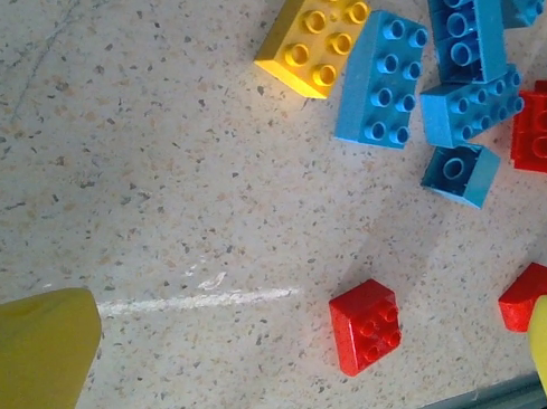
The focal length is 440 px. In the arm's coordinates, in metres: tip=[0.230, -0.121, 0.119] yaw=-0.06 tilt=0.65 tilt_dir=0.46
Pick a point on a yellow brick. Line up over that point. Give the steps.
Yellow brick: at (308, 45)
Going straight down, the gripper lands at: (170, 201)
Error right in the image ~ 0.055 m
Error up in the image ~ 0.064 m
Image right, in the arm's axes = (cos(yaw), sin(yaw)) = (cos(-0.06), sin(-0.06)) = (0.998, -0.060)
Image up, in the arm's axes = (-sin(yaw), cos(yaw)) = (0.060, 0.998)
Move = error right * image right + error up * image up = 0.055 * (0.998, -0.060) + 0.064 * (0.060, 0.998) = (0.059, 0.061) m
Target = tip + move = (0.230, -0.121) + (0.059, 0.061) = (0.289, -0.060) m
Length of the move = sqrt(0.059**2 + 0.061**2) = 0.085 m
Lined up to begin with (within 0.02 m)? 0.085 >= 0.02, so no
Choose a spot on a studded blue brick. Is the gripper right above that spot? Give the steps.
Studded blue brick: at (385, 67)
Going straight down, the gripper lands at: (170, 201)
Error right in the image ~ 0.094 m
Error up in the image ~ 0.056 m
Image right, in the arm's axes = (cos(yaw), sin(yaw)) = (cos(-0.06), sin(-0.06)) = (0.998, -0.060)
Image up, in the arm's axes = (-sin(yaw), cos(yaw)) = (0.060, 0.998)
Move = error right * image right + error up * image up = 0.094 * (0.998, -0.060) + 0.056 * (0.060, 0.998) = (0.097, 0.050) m
Target = tip + move = (0.230, -0.121) + (0.097, 0.050) = (0.327, -0.071) m
Length of the move = sqrt(0.097**2 + 0.050**2) = 0.109 m
Lined up (within 0.02 m)? 0.109 >= 0.02, so no
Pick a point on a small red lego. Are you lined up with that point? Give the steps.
Small red lego: at (365, 313)
Going straight down, the gripper lands at: (170, 201)
Error right in the image ~ 0.092 m
Error up in the image ~ -0.071 m
Image right, in the arm's axes = (cos(yaw), sin(yaw)) = (cos(-0.06), sin(-0.06)) = (0.998, -0.060)
Image up, in the arm's axes = (-sin(yaw), cos(yaw)) = (0.060, 0.998)
Move = error right * image right + error up * image up = 0.092 * (0.998, -0.060) + (-0.071) * (0.060, 0.998) = (0.088, -0.076) m
Target = tip + move = (0.230, -0.121) + (0.088, -0.076) = (0.318, -0.197) m
Length of the move = sqrt(0.088**2 + (-0.076)**2) = 0.116 m
Lined up (within 0.02 m)? 0.116 >= 0.02, so no
